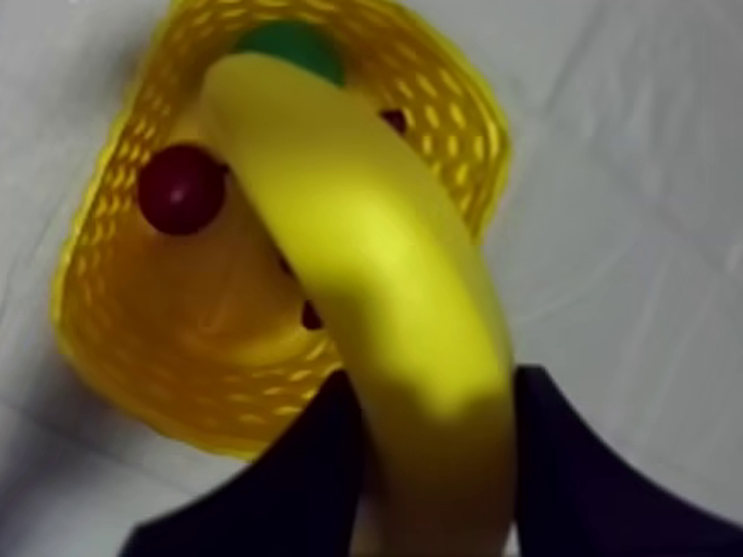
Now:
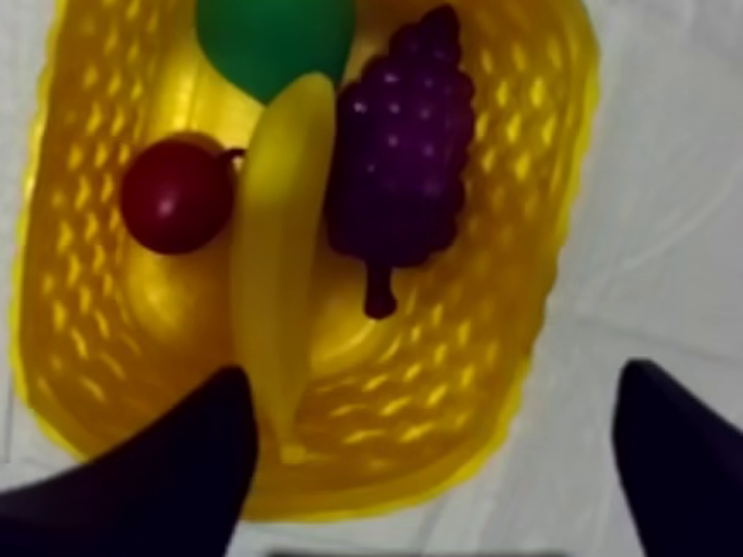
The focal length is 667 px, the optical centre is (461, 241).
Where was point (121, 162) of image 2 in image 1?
[143, 161]
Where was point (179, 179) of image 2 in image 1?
[190, 178]
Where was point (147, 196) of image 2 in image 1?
[163, 186]
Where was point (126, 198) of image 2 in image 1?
[142, 187]
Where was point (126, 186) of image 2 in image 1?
[142, 178]
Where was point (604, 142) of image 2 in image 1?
[503, 222]
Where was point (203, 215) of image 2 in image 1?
[198, 216]
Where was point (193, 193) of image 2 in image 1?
[195, 198]
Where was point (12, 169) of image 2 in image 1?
[43, 146]
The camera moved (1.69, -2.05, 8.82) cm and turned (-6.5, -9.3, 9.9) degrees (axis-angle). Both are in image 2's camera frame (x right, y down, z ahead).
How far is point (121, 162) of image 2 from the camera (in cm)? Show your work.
In image 1: (143, 161)
Lens distortion: too large to triangulate
Estimated depth ≈ 24.0 cm
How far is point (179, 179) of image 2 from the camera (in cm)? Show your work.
In image 1: (190, 178)
Lens distortion: too large to triangulate
Estimated depth ≈ 23.8 cm
